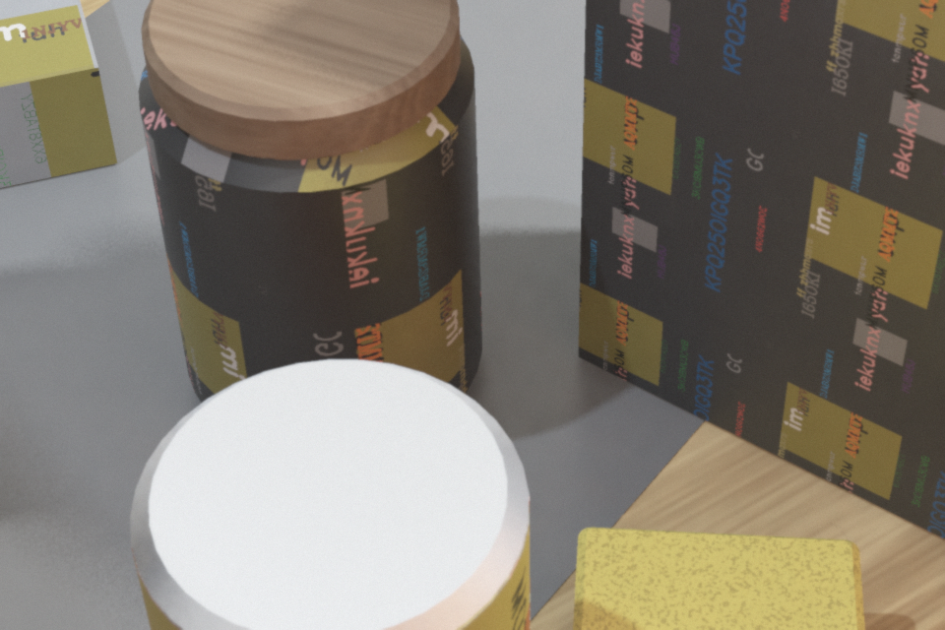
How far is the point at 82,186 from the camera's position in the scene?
594mm

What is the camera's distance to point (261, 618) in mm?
348

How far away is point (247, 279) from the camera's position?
46.8 centimetres

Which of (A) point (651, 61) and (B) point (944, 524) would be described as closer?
(A) point (651, 61)

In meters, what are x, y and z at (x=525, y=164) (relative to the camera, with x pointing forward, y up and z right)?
(0.597, 0.045, 0.016)

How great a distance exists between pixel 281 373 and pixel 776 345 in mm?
149

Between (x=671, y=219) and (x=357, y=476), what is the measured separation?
143mm

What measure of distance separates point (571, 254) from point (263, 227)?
0.138 m

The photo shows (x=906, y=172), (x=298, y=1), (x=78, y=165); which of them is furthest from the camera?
(x=78, y=165)

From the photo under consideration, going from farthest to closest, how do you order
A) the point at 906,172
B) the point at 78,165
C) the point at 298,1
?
the point at 78,165
the point at 298,1
the point at 906,172

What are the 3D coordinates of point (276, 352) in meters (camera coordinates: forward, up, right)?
(0.484, -0.009, -0.048)

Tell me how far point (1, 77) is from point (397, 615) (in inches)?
11.06

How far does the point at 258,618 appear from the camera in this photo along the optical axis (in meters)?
0.348

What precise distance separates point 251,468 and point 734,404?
17.6 cm

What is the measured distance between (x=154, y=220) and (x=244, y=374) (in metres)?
0.105

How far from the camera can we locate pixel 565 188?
58.9 centimetres

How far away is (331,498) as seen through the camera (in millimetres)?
366

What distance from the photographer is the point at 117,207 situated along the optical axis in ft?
1.928

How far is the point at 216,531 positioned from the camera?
362 mm

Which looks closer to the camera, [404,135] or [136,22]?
[404,135]

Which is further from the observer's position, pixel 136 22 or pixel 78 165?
pixel 136 22

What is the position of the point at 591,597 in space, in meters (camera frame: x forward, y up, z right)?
(0.446, -0.063, 0.027)

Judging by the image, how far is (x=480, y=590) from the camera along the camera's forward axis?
1.161ft
